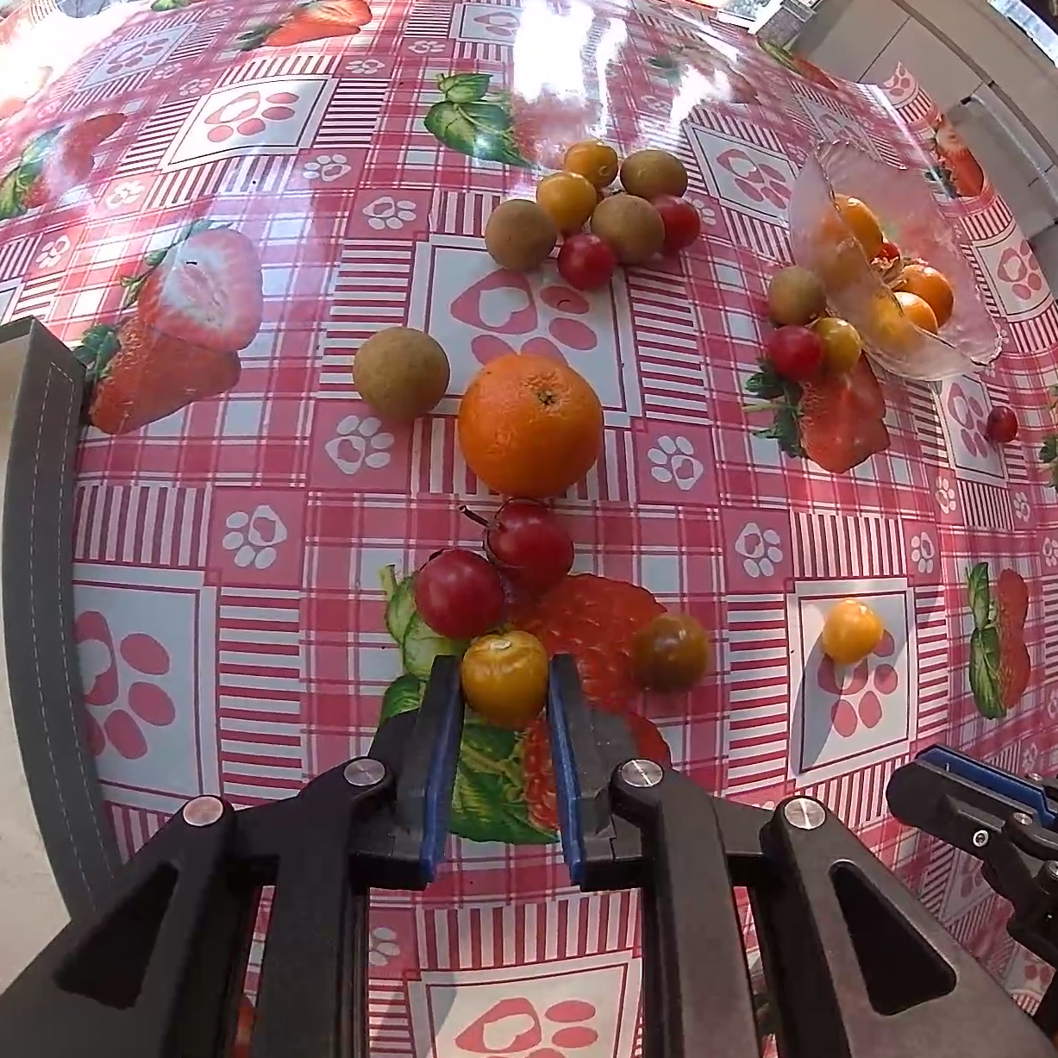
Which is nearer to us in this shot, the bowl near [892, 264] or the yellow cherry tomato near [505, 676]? the yellow cherry tomato
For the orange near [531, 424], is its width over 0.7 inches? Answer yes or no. yes
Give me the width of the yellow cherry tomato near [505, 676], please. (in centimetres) approximately 1.9 centimetres
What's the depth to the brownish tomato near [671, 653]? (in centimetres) approximately 13.3 centimetres
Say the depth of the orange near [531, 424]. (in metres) approximately 0.126 metres
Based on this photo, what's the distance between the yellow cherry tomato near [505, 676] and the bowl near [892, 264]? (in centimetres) approximately 25.0 centimetres
